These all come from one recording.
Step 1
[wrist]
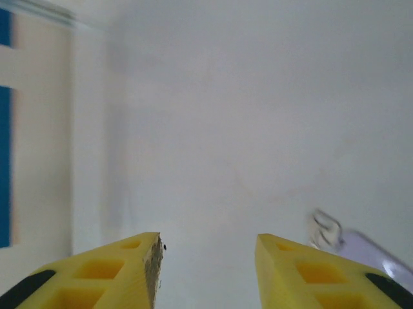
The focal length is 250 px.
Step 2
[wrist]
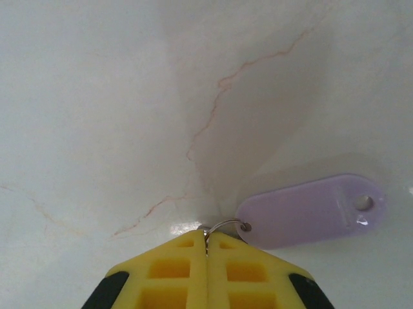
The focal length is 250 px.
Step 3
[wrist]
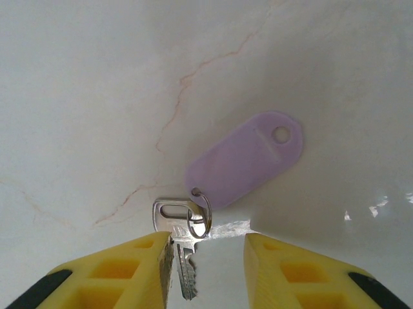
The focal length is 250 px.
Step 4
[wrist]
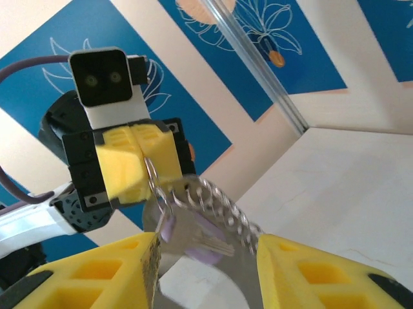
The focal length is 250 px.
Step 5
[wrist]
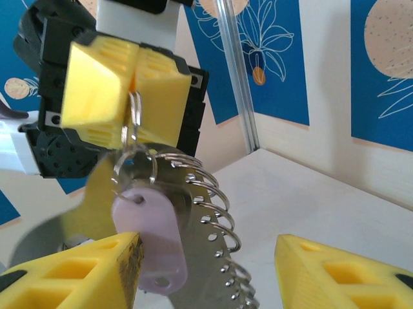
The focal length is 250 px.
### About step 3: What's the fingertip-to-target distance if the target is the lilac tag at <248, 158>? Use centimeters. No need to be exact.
4 cm.

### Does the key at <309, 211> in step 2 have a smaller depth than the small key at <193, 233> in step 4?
Yes.

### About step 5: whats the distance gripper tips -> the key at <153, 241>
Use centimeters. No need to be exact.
2 cm.

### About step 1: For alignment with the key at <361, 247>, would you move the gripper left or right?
Right.

